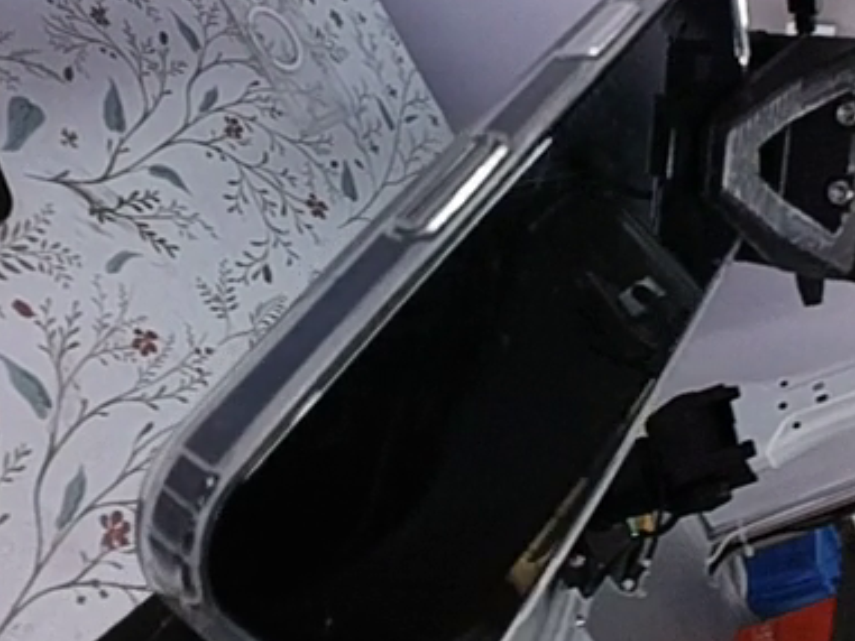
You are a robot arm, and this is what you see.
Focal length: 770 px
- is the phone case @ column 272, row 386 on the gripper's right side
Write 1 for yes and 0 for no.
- 0
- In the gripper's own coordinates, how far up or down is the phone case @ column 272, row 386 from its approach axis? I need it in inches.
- That's 1.6 inches up, gripper frame.
